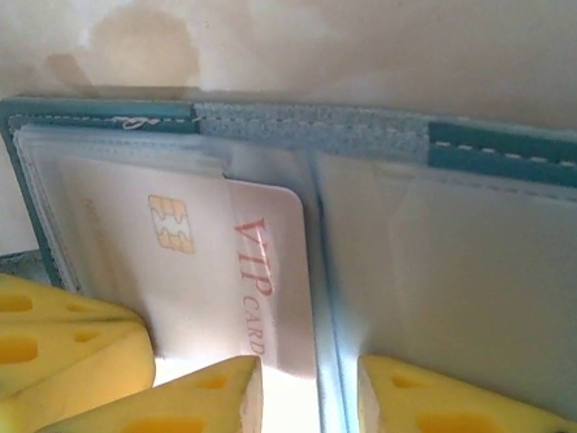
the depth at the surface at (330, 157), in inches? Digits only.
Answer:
3.1
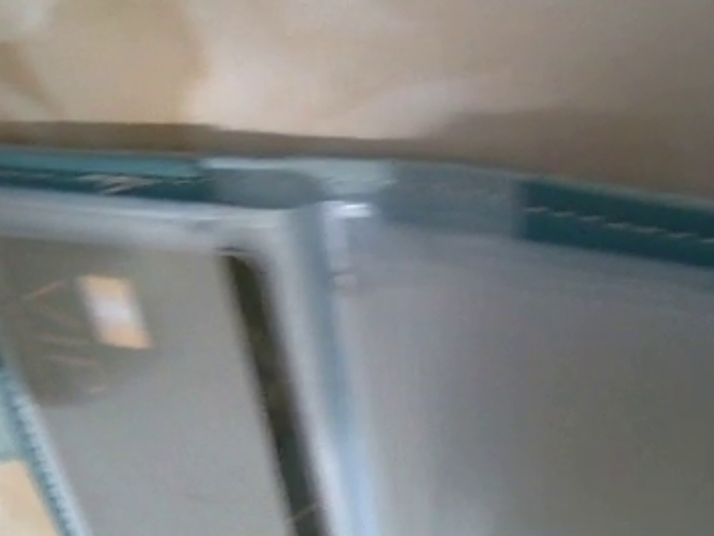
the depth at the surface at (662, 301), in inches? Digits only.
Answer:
3.2
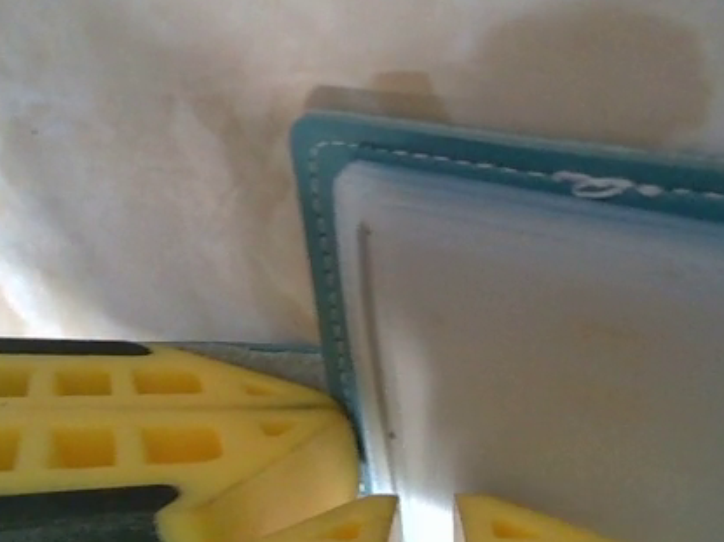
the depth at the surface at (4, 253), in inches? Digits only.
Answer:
7.2
